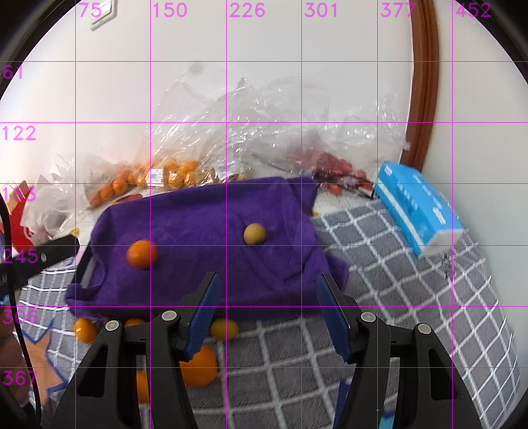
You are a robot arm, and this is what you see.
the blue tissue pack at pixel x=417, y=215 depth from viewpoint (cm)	22
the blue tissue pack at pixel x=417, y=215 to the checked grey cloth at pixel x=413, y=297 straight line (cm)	11
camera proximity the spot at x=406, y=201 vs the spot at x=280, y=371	spot at x=280, y=371
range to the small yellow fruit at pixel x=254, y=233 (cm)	25
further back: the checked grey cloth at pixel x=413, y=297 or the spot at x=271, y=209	spot at x=271, y=209
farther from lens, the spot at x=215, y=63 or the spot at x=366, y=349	spot at x=215, y=63
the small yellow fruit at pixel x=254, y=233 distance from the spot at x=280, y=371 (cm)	16
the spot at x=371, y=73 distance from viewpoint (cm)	34
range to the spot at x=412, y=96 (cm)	36
